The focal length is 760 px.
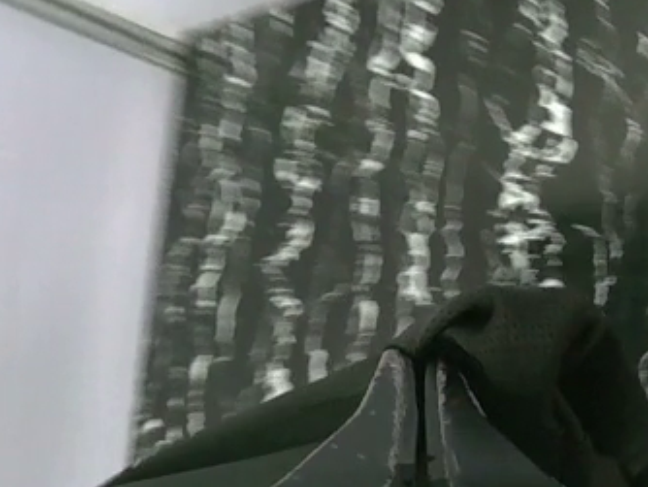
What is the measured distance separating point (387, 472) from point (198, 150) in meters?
0.852

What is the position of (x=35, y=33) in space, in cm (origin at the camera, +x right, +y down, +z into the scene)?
(-31.6, -23.2, 90.0)

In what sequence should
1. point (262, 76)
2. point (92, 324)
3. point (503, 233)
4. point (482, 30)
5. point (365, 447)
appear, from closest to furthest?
point (365, 447) → point (503, 233) → point (482, 30) → point (262, 76) → point (92, 324)

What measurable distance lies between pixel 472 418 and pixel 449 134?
0.572 meters

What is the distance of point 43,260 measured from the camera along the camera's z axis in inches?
35.28

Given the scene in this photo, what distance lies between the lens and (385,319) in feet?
2.202

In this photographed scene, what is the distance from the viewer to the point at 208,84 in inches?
36.48

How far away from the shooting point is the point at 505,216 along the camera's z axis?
0.602 m

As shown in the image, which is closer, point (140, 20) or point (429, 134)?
point (429, 134)

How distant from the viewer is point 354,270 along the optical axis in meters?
0.707

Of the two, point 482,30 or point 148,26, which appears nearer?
point 482,30

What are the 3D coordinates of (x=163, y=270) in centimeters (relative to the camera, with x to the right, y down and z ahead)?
(-18.3, 3.2, 91.8)

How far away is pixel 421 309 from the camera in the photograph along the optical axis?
2.110ft

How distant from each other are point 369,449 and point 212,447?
0.171 metres

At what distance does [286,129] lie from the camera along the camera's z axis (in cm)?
81.2

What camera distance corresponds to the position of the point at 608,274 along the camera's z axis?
20.84 inches

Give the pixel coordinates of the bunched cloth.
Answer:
(530, 350)

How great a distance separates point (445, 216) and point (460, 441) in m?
0.558
